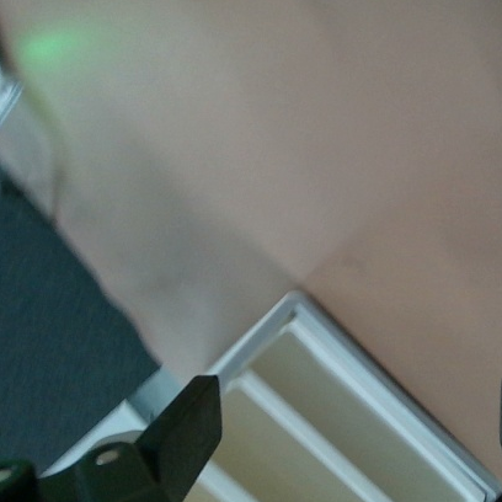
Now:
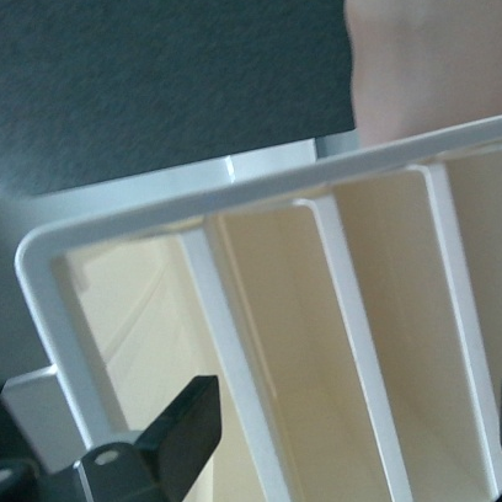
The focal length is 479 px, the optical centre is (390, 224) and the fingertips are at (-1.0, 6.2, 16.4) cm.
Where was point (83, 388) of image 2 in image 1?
out of view
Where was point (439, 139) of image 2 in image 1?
[244, 347]
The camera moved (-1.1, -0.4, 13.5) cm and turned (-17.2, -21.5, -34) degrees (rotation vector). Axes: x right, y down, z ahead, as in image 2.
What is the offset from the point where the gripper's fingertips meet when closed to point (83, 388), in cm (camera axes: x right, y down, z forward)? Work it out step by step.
Match in image 1: out of view, so can't triangulate
Depth ~ 21.5 cm
Right of the camera ~ -14.0 cm
Down from the camera ~ 7.5 cm
Offset = (right, down, depth) - fingertips = (-14.0, 7.5, 21.5) - (-1.0, 6.2, 16.4) = (-13.0, 1.3, 5.1) cm
Between the fingers? no
